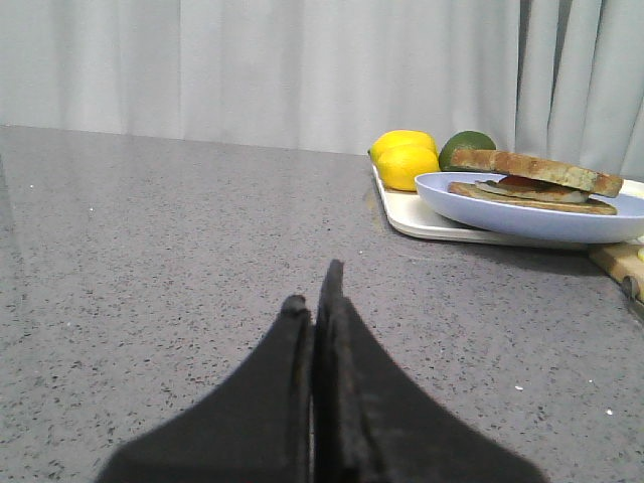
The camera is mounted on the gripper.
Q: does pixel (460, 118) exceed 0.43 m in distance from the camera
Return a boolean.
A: true
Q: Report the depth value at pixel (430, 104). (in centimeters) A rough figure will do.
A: around 77 cm
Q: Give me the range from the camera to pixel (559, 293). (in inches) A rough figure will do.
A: around 15 in
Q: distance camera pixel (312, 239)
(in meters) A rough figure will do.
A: around 0.43 m
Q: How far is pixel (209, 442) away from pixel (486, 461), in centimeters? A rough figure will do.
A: around 3 cm
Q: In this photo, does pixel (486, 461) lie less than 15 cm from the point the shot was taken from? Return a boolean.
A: true
